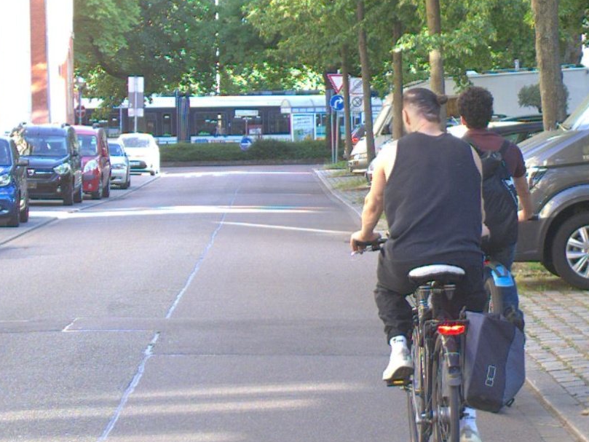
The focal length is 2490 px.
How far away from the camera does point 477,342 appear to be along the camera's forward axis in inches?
397

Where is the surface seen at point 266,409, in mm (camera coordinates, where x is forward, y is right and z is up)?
(14048, -162, -1051)

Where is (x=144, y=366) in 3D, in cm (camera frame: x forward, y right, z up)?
(1614, -97, -94)

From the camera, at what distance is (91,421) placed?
1323 cm

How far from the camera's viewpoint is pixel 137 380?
15.2 m

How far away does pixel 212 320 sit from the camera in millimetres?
19716

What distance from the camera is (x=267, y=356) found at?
16924mm

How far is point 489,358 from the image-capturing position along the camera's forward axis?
10.2 meters

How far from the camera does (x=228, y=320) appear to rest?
19.7 m

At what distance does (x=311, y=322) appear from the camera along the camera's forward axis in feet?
63.6

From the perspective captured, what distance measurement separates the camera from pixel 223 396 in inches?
569
